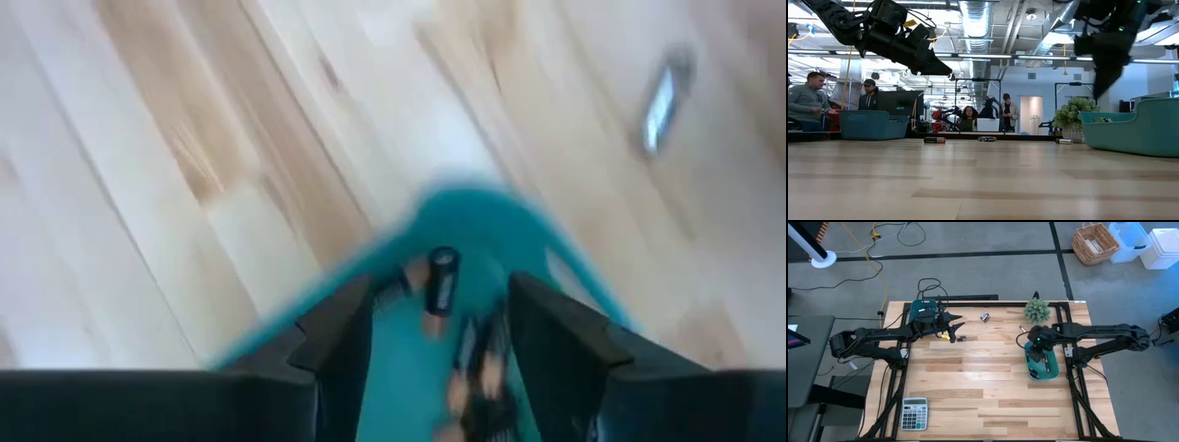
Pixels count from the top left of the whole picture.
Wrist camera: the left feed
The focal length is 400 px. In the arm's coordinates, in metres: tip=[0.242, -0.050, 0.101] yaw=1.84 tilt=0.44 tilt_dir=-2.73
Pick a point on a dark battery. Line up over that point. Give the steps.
Dark battery: at (438, 281)
Going straight down, the gripper lands at: (432, 273)
Gap right in the picture ≈ 0.003 m
Gap up in the picture ≈ -0.003 m
Picture right, in the arm's axes = (cos(yaw), sin(yaw)) = (cos(1.84), sin(1.84)) = (-0.266, 0.964)
Picture up, in the arm's axes = (-sin(yaw), cos(yaw)) = (-0.964, -0.266)
Move = gap right × picture right + gap up × picture up = 0.003 × (-0.266, 0.964) + (-0.003) × (-0.964, -0.266) = (0.002, 0.004) m
Target = tip + move = (0.242, -0.050) + (0.002, 0.004) = (0.244, -0.046) m
Distance to move = √(0.002² + 0.004²) = 0.004 m
Lined up before the move (within 0.02 m)? 0.004 < 0.02, so yes
